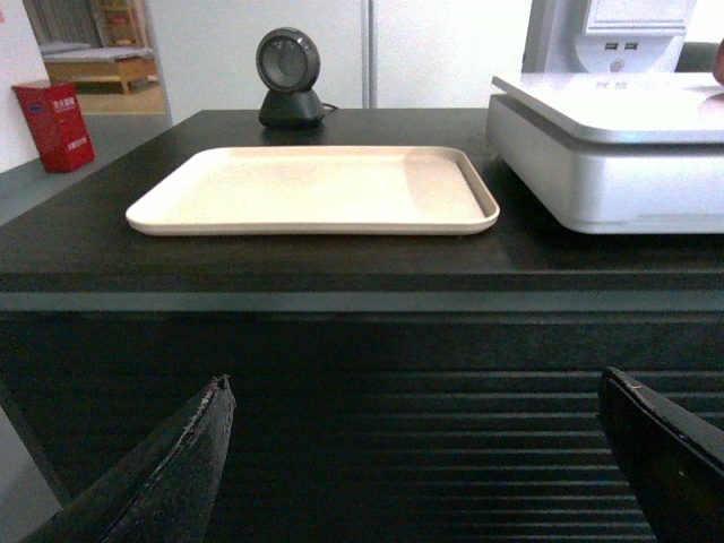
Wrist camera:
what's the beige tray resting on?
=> It's resting on the dark tabletop.
Quick one: is the black round scanner at pixel 291,77 under 2 inches wide? (yes/no)
=> No
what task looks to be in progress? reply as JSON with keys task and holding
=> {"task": "unclear, possibly scanning or weighing items at a table", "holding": "nothing visible"}
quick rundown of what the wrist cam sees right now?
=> A dark table holds an empty beige tray, a black device with a round head behind it, and a white machine on the right. A red box with white writing is at the left, and dark gripper fingers come in from the lower corners. Glass panels and a wooden piece of furniture are in the background.
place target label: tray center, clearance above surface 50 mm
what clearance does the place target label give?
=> 50 mm
How far does the camera sit from the white scale at pixel 611,158? No need to be exact. Reply in plain English.
=> It's about 12 inches away.
